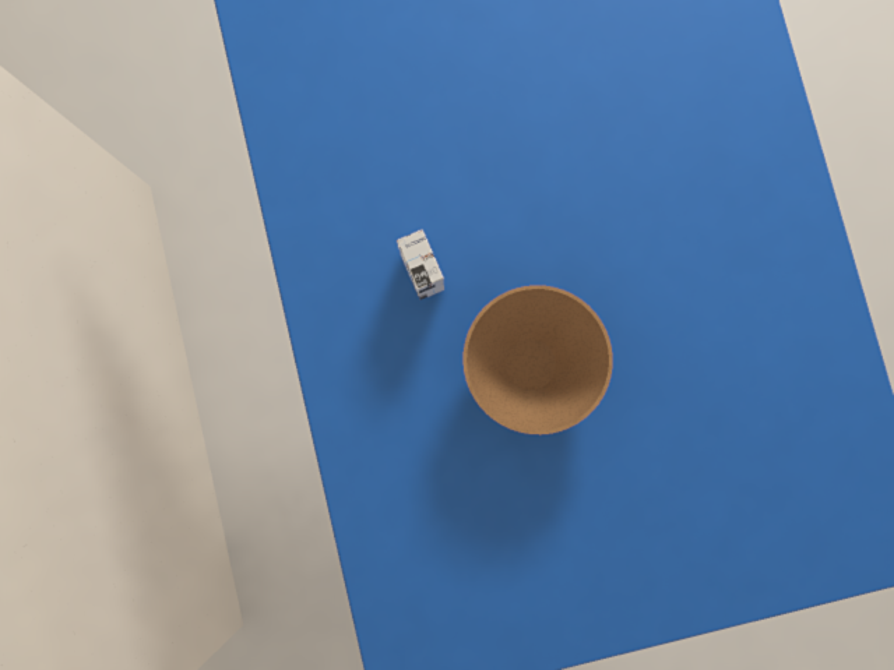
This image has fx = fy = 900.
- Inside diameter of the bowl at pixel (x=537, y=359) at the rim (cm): 12
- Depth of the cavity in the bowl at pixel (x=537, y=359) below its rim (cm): 7
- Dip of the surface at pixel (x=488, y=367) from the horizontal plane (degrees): 52
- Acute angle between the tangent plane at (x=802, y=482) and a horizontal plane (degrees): 0
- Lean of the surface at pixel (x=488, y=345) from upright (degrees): 36
